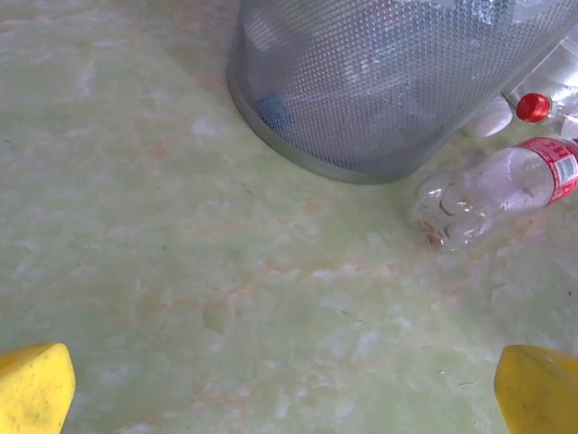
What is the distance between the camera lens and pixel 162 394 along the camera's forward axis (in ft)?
0.76

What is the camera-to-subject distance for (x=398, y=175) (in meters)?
0.38

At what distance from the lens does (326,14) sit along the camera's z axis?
0.844 feet

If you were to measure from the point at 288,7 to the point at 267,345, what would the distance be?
0.718ft

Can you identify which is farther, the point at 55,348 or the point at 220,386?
the point at 220,386

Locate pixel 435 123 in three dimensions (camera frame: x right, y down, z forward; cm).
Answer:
(11.0, -7.1, 32.2)

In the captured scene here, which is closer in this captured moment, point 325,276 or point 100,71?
point 325,276

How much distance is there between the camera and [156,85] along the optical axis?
1.143 feet

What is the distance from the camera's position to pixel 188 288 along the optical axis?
0.27 meters

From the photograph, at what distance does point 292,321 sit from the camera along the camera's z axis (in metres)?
0.28

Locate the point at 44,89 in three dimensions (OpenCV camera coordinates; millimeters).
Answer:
(-183, -95, 310)

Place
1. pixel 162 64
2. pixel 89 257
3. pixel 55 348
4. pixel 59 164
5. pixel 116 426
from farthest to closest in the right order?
pixel 162 64, pixel 59 164, pixel 89 257, pixel 116 426, pixel 55 348

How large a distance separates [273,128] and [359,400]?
0.697ft

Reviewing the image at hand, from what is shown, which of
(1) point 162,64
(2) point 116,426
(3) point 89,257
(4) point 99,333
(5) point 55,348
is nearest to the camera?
(5) point 55,348

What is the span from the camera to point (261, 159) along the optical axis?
343 mm

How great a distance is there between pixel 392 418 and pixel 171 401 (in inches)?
5.31

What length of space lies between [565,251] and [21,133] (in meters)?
0.47

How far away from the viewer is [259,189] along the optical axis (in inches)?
12.83

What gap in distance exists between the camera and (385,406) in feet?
0.88

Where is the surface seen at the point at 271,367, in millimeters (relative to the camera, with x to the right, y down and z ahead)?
(-11, 90, 259)

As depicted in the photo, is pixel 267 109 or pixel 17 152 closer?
pixel 17 152

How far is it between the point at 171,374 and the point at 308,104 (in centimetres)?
20.4

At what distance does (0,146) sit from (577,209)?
0.52m
